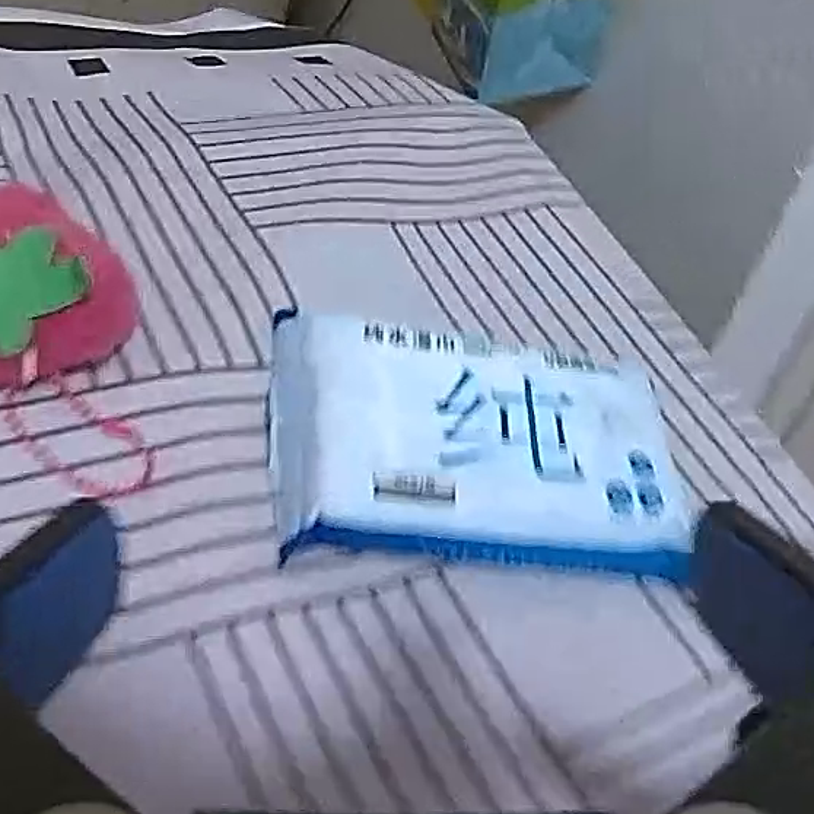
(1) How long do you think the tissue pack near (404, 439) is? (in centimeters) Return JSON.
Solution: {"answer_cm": 11.6}
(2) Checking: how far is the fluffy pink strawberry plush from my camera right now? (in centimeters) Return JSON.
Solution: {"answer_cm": 28.5}
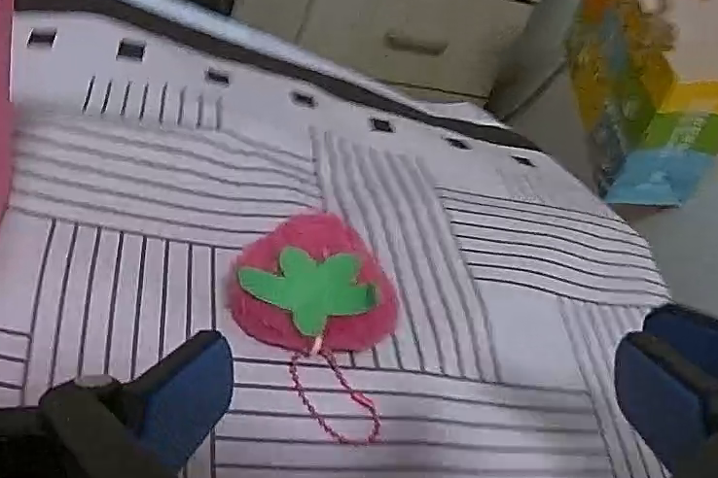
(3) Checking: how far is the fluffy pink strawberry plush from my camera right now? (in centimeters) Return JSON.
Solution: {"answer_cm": 27.3}
